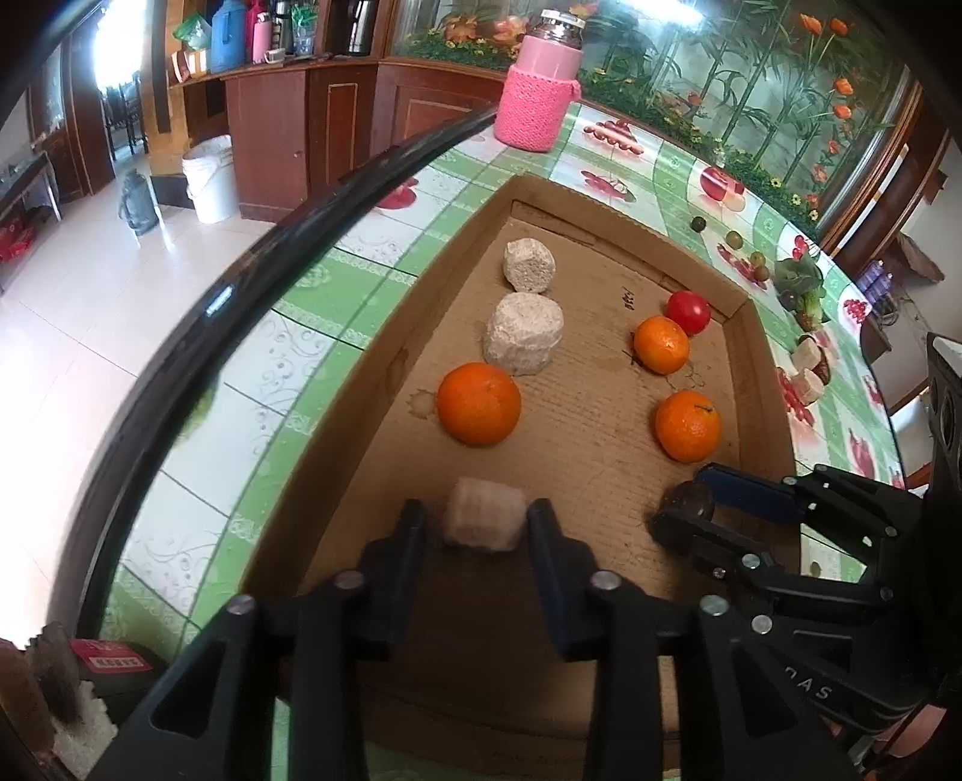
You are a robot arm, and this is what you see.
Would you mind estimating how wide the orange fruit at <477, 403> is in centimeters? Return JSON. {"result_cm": 3.1}
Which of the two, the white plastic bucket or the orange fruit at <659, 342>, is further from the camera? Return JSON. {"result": "white plastic bucket"}
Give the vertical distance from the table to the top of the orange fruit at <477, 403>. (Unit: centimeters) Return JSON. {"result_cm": 2.9}
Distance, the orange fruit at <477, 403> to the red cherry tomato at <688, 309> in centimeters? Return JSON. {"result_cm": 16.6}
